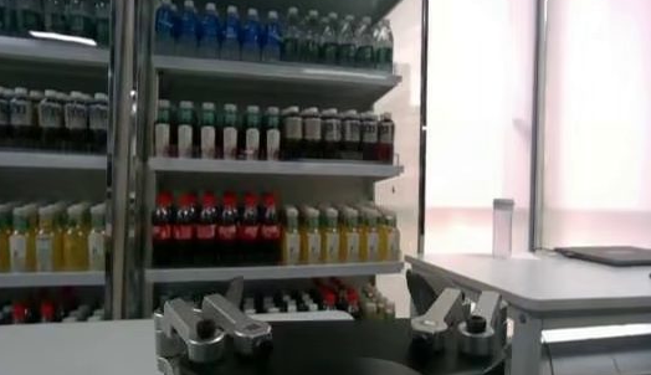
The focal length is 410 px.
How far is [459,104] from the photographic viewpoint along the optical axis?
2.178 metres

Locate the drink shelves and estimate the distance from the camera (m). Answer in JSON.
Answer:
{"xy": [165, 149], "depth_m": 1.339}

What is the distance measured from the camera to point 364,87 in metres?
1.572

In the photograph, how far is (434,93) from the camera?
213.6cm

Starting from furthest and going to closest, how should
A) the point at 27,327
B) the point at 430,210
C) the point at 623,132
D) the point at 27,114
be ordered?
the point at 623,132
the point at 430,210
the point at 27,114
the point at 27,327

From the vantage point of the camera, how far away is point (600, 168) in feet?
7.867

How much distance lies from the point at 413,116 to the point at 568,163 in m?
1.055

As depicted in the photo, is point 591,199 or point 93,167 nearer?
point 93,167

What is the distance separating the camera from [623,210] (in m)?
2.437

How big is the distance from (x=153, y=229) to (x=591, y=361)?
7.942ft

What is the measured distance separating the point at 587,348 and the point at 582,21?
1867mm

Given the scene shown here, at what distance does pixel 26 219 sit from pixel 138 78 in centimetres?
54.2

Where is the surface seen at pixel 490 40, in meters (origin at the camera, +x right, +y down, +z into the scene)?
(0.880, -0.787, 2.226)

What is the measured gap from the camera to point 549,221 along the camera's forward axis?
232.9 centimetres

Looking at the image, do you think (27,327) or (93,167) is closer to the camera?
(27,327)

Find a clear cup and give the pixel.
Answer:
(502,226)

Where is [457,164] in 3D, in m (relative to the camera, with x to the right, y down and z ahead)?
(0.694, -0.120, 2.179)

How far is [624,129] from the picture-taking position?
2.437m

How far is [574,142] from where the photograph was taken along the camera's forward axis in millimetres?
2358

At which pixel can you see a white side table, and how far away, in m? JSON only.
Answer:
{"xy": [562, 278], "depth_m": 1.000}
